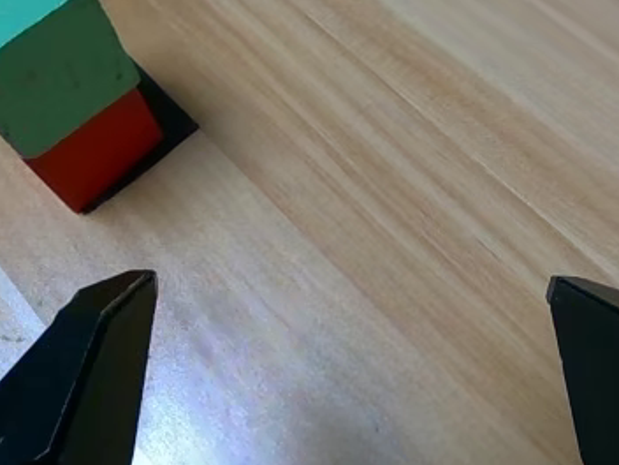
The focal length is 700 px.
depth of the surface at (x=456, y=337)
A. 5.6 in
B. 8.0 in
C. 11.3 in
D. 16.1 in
B
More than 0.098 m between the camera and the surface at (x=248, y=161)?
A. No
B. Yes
B
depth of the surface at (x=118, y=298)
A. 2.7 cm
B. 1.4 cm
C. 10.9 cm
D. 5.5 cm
C
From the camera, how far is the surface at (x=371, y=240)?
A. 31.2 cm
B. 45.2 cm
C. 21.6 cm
C
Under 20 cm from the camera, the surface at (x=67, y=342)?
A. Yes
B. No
A
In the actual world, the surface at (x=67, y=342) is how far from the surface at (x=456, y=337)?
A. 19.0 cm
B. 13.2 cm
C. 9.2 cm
B
